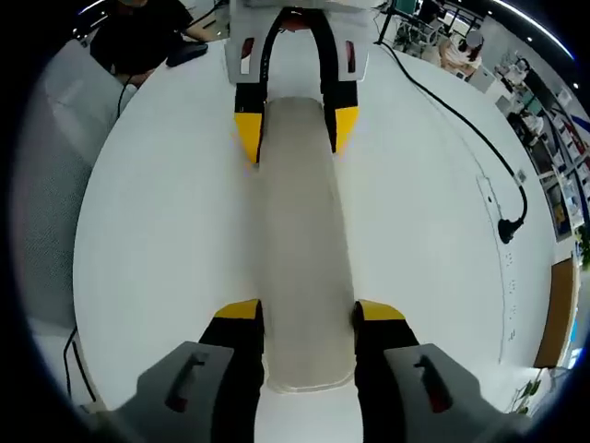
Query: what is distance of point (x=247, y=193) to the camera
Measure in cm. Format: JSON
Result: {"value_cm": 15.7}
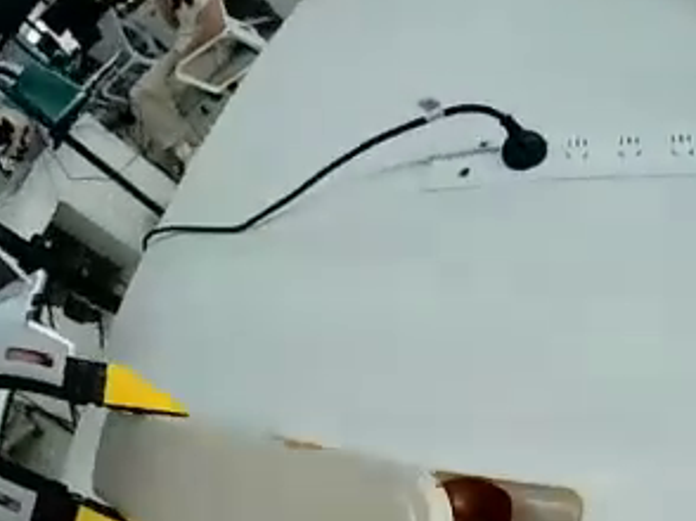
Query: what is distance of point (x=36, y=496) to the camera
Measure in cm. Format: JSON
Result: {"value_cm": 18.8}
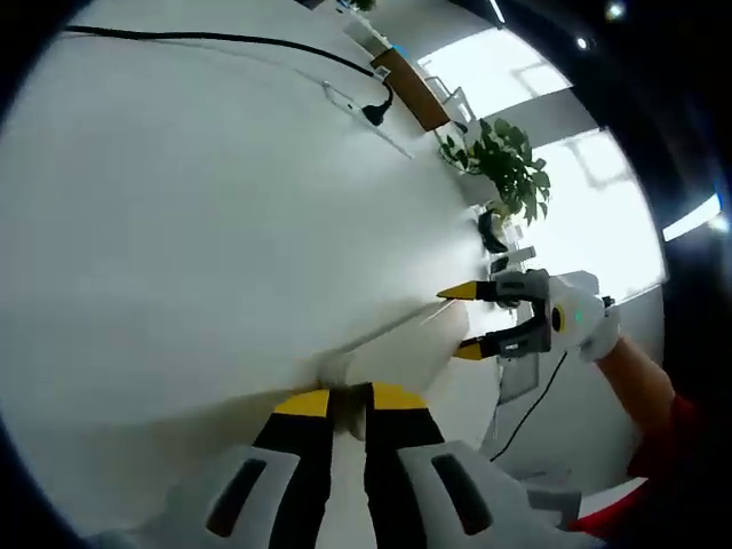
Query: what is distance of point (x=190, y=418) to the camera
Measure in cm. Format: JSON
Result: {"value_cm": 7.5}
